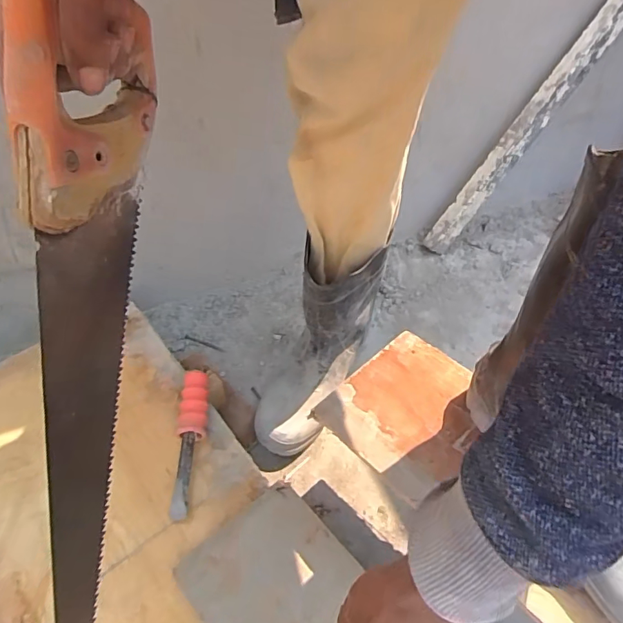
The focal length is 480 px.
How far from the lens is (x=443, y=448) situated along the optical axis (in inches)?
17.55

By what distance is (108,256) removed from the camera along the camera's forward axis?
331 mm

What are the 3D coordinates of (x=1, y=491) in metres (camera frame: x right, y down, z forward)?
(-0.352, 0.204, 0.543)

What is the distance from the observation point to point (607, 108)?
917 millimetres

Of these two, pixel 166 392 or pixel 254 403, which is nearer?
pixel 166 392

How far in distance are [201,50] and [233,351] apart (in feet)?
1.41

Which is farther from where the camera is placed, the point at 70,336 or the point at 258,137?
the point at 258,137

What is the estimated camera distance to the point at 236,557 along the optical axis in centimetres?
48.8

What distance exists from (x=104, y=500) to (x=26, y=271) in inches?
17.54

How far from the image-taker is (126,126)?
31.9cm

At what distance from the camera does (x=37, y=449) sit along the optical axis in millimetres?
577

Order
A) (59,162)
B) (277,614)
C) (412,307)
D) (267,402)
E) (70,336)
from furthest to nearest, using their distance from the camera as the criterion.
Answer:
(412,307), (267,402), (277,614), (70,336), (59,162)

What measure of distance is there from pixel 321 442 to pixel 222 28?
1.807 feet

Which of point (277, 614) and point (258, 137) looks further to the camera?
point (258, 137)

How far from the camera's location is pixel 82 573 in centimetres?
34.4

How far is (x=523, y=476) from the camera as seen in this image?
199 millimetres

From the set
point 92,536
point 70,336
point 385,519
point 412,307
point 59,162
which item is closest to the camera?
point 59,162

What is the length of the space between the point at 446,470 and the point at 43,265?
361mm

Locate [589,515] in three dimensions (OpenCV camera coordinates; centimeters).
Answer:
(10.6, 7.8, 18.2)

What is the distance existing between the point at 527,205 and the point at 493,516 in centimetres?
96.5

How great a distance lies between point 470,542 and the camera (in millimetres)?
221

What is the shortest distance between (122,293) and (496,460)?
0.27 m

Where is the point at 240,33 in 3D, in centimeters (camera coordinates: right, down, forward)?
(-8.8, -34.6, 59.5)
